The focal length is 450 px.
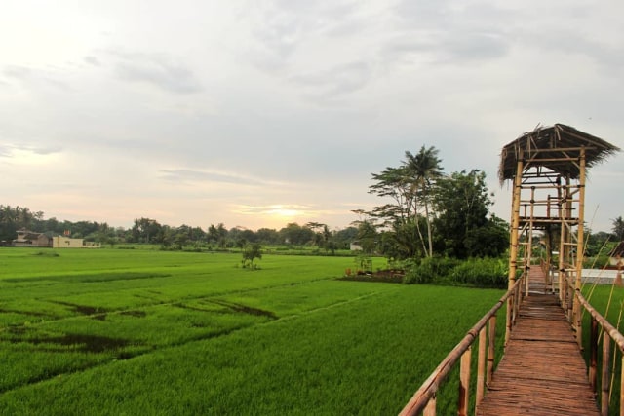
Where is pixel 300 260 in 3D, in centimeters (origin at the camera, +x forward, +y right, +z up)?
(4950, -124, -582)

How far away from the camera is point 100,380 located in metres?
6.72

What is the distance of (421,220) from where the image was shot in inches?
1326

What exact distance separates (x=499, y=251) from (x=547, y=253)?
1533cm

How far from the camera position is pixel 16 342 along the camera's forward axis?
355 inches

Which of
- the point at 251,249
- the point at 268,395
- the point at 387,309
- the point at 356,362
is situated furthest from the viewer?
the point at 251,249

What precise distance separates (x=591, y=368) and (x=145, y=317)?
420 inches

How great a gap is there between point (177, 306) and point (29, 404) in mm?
9065

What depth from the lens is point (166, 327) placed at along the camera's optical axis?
1095 centimetres

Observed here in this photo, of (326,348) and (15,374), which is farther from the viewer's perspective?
(326,348)

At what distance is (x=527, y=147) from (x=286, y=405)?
805 centimetres

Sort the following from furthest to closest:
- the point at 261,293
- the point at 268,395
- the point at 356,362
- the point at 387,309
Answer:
the point at 261,293 > the point at 387,309 > the point at 356,362 > the point at 268,395

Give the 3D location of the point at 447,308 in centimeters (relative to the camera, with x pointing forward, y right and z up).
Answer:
(1535, 463, -344)

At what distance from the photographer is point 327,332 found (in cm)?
1082

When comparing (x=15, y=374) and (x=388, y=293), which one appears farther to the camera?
(x=388, y=293)

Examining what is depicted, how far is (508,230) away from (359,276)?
34.7 feet

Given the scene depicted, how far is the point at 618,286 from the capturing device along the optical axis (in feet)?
80.5

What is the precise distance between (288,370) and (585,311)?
1194 centimetres

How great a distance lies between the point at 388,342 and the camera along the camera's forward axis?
9758mm

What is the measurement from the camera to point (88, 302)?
14.9m

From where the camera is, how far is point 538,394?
4.81 metres

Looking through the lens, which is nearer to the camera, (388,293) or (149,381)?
(149,381)

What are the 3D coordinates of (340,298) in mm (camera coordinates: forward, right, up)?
(18031, 1157, -3648)
